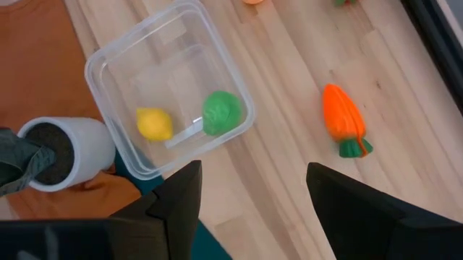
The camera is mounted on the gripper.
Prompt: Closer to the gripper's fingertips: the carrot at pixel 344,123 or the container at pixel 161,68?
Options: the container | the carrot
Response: the carrot

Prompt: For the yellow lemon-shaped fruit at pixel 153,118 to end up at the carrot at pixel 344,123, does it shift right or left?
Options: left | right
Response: right

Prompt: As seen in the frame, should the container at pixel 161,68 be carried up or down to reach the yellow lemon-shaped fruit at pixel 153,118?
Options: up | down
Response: down

